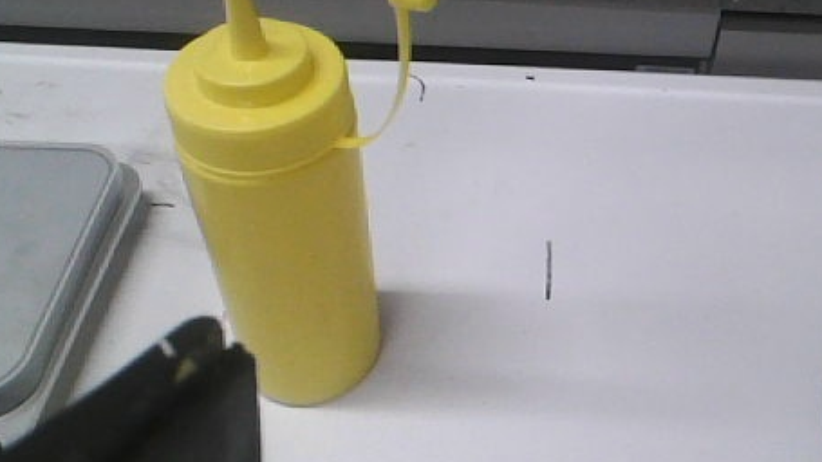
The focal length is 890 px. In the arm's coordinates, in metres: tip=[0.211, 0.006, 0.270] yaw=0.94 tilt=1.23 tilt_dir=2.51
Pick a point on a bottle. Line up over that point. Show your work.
Bottle: at (259, 96)
Where the gripper would land: below the picture
Gap right in the picture: about -0.088 m
Gap up in the picture: about 0.159 m
Picture right, in the arm's axes = (cos(yaw), sin(yaw)) = (cos(0.94), sin(0.94)) = (0.590, 0.808)
Picture up, in the arm's axes = (-sin(yaw), cos(yaw)) = (-0.808, 0.590)
Move = gap right * picture right + gap up * picture up = -0.088 * (0.590, 0.808) + 0.159 * (-0.808, 0.590) = (-0.180, 0.023) m
Target = tip + move = (0.211, 0.006) + (-0.180, 0.023) = (0.031, 0.029) m
Length of the move = sqrt((-0.180)^2 + 0.023^2) = 0.181 m
Lined up before moving (within 0.02 m)? 0.181 >= 0.02, so no
